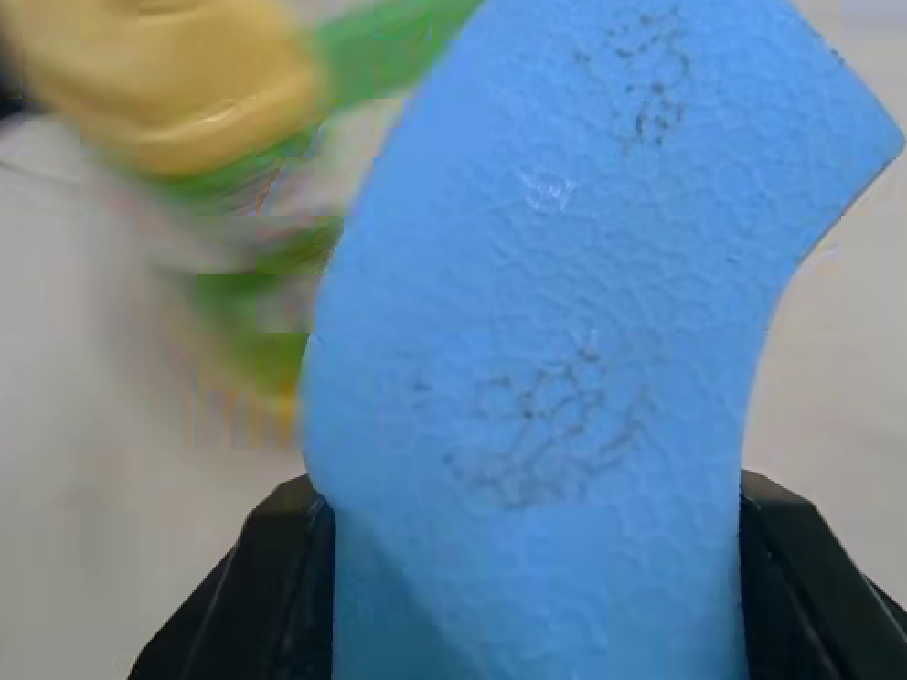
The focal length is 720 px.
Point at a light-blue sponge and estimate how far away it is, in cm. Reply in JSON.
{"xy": [606, 183], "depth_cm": 8.2}
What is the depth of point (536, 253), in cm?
8.1
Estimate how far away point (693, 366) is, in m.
0.078
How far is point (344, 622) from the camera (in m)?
0.076
